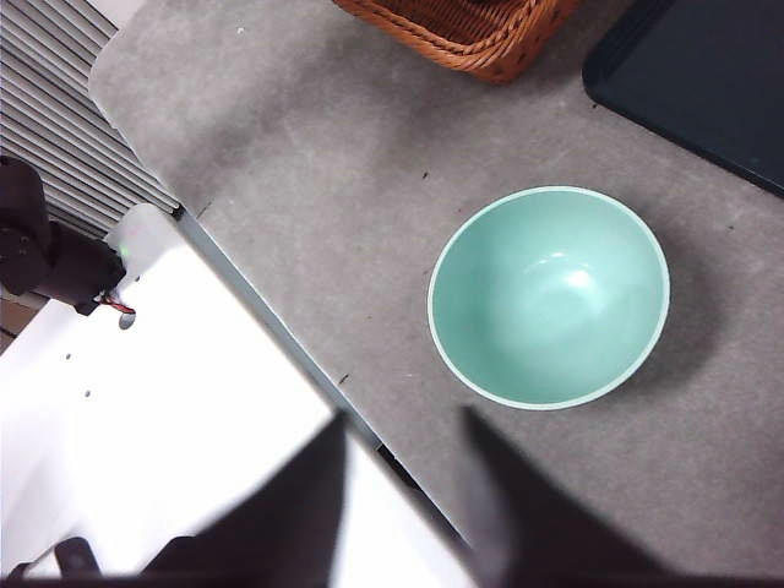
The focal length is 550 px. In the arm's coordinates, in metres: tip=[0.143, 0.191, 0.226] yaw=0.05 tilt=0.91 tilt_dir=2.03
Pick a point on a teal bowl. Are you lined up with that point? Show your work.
Teal bowl: pixel (548, 294)
Going straight down, the gripper lands at: (576, 500)
Error right in the picture ~ -0.001 m
Error up in the picture ~ 0.116 m
Picture right, in the arm's axes = (cos(yaw), sin(yaw)) = (cos(0.05), sin(0.05)) = (0.999, 0.050)
Picture up, in the arm's axes = (-sin(yaw), cos(yaw)) = (-0.050, 0.999)
Move = error right * picture right + error up * picture up = -0.001 * (0.999, 0.050) + 0.116 * (-0.050, 0.999) = (-0.007, 0.116) m
New position = tip + move = (0.143, 0.191) + (-0.007, 0.116) = (0.136, 0.307) m
Length of the move = sqrt((-0.007)**2 + 0.116**2) = 0.116 m
Lined up (within 0.02 m)? 0.116 >= 0.02, so no
